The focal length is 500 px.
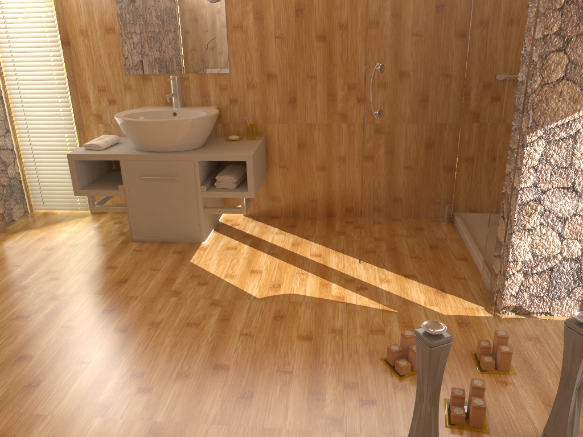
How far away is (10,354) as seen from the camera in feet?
6.99

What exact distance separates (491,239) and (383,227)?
66 cm

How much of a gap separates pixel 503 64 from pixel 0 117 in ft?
10.7

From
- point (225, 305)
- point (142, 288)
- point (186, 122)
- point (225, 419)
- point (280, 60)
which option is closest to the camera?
point (225, 419)

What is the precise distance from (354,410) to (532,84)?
1387 mm

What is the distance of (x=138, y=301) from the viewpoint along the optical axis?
2512 millimetres

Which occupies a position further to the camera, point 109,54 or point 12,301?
point 109,54

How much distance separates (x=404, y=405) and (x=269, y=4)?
2.42m

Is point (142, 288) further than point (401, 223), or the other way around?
point (401, 223)

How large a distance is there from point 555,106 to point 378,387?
4.18 ft

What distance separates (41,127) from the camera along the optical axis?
3.53m

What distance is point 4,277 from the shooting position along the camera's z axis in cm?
279

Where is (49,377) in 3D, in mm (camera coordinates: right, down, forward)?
(-951, 625, 1982)

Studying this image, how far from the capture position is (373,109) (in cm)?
254

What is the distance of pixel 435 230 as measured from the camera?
3275 mm

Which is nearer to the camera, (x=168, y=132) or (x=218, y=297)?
(x=218, y=297)

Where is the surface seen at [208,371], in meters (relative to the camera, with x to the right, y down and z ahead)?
(-0.33, 0.60, 2.00)

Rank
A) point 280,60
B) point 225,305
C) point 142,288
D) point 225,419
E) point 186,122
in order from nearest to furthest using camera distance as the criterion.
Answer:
point 225,419
point 225,305
point 142,288
point 186,122
point 280,60

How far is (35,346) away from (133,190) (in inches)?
46.1

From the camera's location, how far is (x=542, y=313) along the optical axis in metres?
2.27

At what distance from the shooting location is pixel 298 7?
10.1ft

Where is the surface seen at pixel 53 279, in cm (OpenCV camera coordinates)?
(-130, 33, 275)

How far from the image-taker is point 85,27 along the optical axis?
325 centimetres
